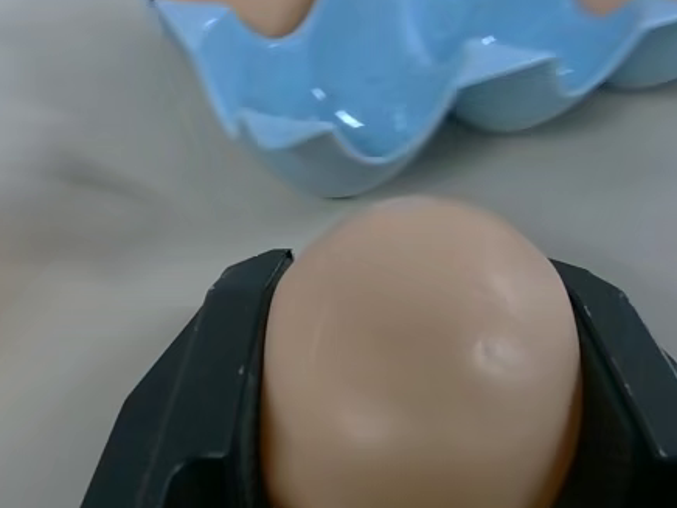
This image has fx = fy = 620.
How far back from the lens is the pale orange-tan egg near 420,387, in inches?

2.5 in

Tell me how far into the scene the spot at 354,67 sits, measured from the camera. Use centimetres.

14.1 cm

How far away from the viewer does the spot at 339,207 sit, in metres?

0.135 m

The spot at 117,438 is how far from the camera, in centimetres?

6.2 cm

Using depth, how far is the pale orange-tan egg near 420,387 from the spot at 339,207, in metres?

0.075 m

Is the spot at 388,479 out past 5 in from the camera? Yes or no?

no

